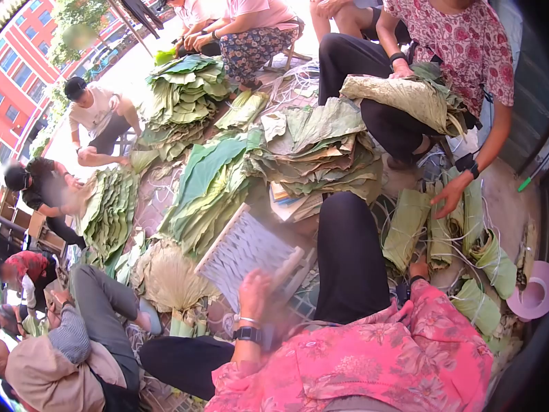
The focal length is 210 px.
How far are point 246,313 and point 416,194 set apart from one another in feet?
2.194

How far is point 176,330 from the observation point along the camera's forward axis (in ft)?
2.183

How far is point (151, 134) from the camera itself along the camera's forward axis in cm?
107.4

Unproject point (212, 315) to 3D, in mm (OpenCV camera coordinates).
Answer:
(-239, 439, 733)

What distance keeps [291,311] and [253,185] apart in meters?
0.473

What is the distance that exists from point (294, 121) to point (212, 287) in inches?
27.58

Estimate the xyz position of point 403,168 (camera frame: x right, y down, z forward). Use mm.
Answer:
(532, -146, 740)

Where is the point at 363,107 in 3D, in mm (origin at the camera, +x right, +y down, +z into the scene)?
(229, -241, 453)

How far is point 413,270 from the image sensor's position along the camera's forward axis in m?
0.527

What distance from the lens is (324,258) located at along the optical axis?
16.39 inches

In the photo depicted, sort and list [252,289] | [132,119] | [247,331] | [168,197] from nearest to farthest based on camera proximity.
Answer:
[247,331] < [252,289] < [168,197] < [132,119]

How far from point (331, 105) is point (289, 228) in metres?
0.459

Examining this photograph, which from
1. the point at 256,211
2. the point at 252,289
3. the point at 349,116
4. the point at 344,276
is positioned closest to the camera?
the point at 344,276

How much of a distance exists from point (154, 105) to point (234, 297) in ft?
3.748

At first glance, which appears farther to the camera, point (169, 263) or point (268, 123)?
point (169, 263)

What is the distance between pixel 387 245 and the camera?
2.045 ft

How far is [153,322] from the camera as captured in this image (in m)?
0.720

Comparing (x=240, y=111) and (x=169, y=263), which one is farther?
(x=240, y=111)

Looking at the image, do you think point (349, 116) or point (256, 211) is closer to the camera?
point (349, 116)

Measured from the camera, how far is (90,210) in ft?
2.853

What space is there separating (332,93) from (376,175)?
1.232ft

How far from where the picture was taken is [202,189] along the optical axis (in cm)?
71.7

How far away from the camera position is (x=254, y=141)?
64.4cm
